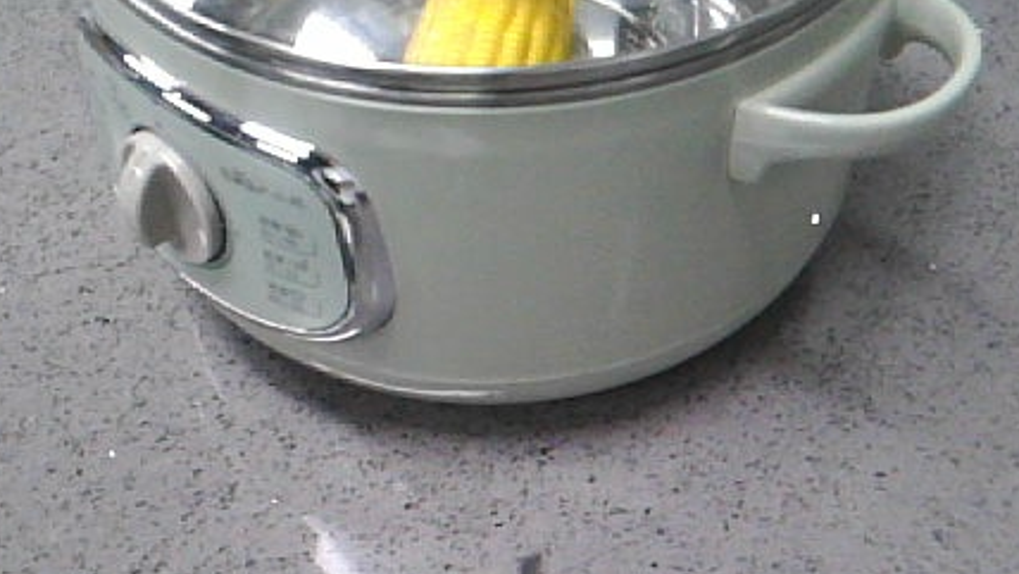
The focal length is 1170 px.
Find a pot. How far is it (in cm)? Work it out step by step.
Position in the image: (489, 229)
Edges: (96, 113), (948, 113)
Size in the image = 948 - 96 = 852 px
True size ~ 23.1 cm
Distance = focal length * true size / size in the image = 1170 * 23.1 / 852 = 31.7 cm
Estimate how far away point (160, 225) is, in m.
0.323
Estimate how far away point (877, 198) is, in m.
0.440
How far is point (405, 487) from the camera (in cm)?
36.4
